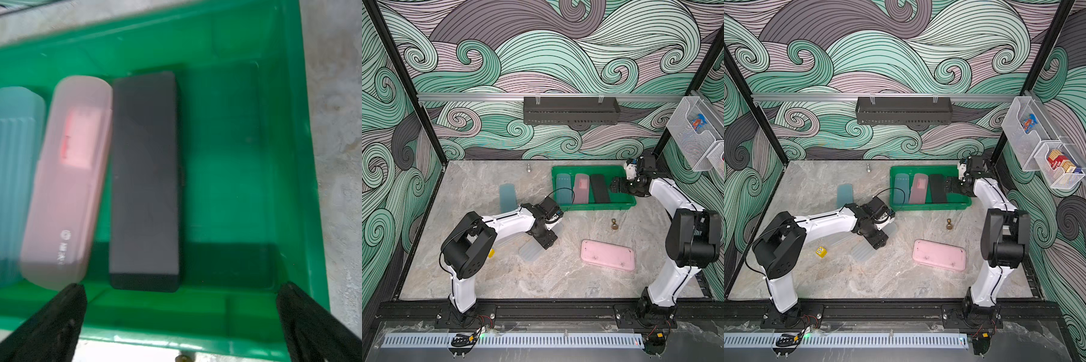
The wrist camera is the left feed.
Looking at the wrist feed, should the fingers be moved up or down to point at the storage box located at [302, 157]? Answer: up
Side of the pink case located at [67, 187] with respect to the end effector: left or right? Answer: left
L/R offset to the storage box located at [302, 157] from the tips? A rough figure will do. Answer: right 8 centimetres
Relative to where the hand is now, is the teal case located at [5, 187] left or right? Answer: left
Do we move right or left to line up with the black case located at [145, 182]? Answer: left
